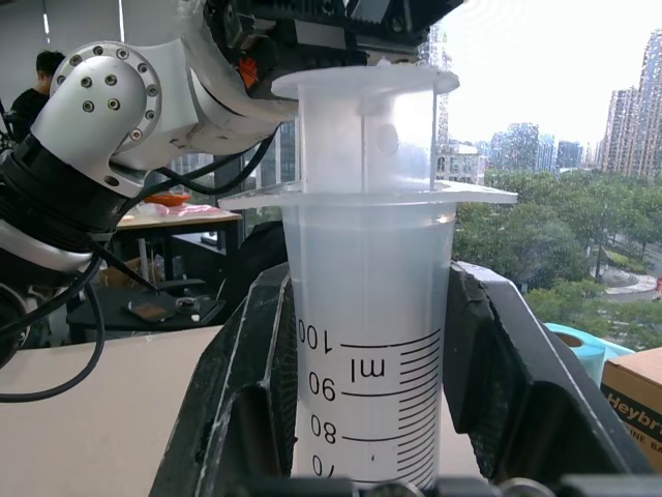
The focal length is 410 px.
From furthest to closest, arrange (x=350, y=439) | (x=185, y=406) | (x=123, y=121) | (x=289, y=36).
1. (x=123, y=121)
2. (x=289, y=36)
3. (x=350, y=439)
4. (x=185, y=406)

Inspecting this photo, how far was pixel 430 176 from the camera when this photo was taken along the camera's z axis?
7.6cm

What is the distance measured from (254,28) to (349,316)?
0.314 ft

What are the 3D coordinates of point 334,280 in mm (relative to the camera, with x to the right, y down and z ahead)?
(1, 6, 75)

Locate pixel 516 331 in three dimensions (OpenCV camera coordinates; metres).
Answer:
(0.030, 0.013, 0.064)

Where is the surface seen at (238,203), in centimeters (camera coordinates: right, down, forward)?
(-1.6, -0.8, 7.6)

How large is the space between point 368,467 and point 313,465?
0.040ft

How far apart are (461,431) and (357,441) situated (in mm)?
21

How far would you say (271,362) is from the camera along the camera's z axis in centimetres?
6.3

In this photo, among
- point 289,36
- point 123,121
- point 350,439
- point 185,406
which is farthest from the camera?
point 123,121

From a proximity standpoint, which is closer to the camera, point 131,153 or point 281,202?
point 281,202

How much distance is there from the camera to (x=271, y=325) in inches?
2.84

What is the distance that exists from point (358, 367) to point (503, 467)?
29 mm

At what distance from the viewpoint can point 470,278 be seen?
0.079 m

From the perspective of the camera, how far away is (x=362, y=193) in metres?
0.072

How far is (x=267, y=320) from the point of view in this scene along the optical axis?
74 millimetres

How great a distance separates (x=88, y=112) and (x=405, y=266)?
7.41 inches

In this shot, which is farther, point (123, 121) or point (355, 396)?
point (123, 121)

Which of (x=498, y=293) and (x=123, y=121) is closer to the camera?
(x=498, y=293)

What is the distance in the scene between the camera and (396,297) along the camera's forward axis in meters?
0.075

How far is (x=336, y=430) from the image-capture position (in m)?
0.083

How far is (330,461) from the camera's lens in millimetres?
85
